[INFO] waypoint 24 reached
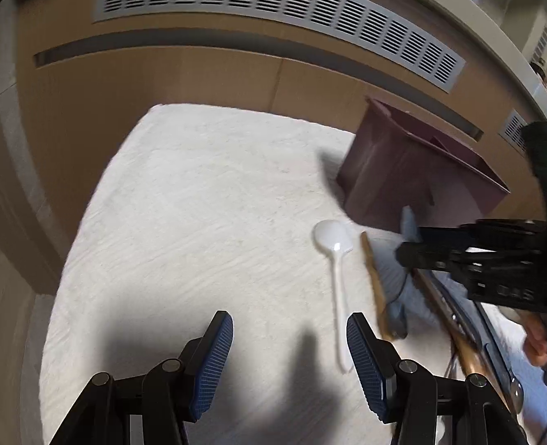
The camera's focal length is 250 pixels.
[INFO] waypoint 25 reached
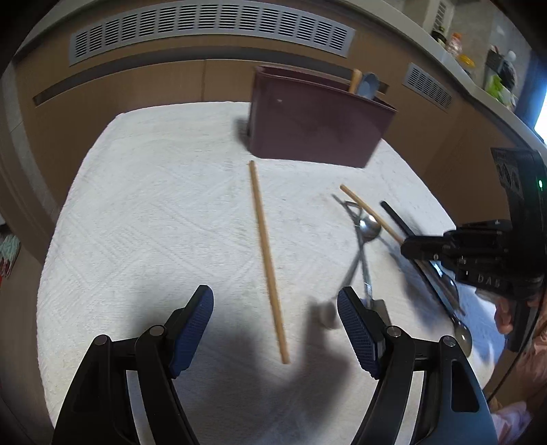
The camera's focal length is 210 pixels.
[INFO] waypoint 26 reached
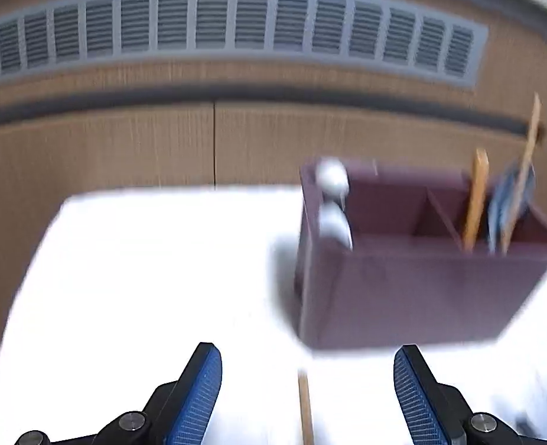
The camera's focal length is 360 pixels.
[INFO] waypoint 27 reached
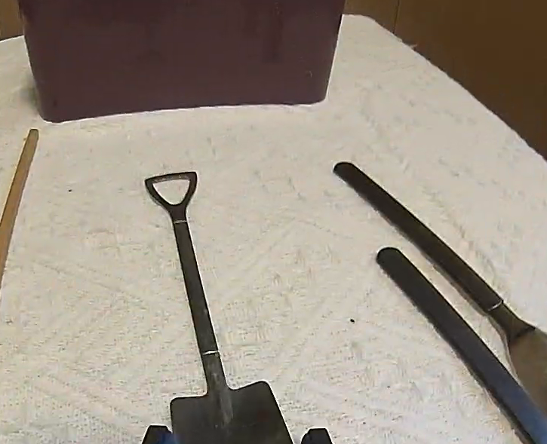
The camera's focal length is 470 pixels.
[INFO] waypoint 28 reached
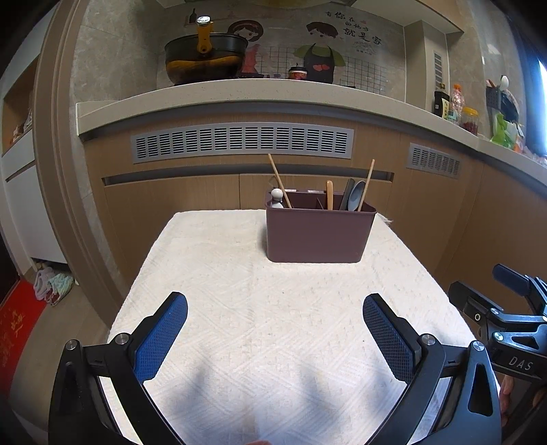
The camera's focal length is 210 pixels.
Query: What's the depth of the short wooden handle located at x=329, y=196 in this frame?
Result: 0.380 m
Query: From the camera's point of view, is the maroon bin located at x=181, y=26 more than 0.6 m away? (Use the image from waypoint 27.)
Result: No
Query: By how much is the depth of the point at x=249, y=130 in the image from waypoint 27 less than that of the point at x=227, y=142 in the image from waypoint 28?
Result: 0.217 m
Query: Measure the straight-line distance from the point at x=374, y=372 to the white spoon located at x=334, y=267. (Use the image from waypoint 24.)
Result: 0.126 m
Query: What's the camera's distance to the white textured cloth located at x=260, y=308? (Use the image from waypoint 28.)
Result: 0.282 m
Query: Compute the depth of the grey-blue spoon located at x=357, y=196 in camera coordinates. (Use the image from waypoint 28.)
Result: 0.379 m
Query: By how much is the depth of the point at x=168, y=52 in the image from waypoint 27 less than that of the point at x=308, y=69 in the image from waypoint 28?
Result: 0.571 m
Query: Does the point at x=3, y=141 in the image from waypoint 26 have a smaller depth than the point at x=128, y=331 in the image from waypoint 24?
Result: No
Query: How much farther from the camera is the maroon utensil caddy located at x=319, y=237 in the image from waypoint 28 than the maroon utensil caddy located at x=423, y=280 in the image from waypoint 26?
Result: 0.147 m
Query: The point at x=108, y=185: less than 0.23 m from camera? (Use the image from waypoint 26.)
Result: No
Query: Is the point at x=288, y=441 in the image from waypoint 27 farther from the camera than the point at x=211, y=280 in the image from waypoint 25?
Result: No
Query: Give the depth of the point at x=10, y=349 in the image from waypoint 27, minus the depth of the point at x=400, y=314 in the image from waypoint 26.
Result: -0.081 m
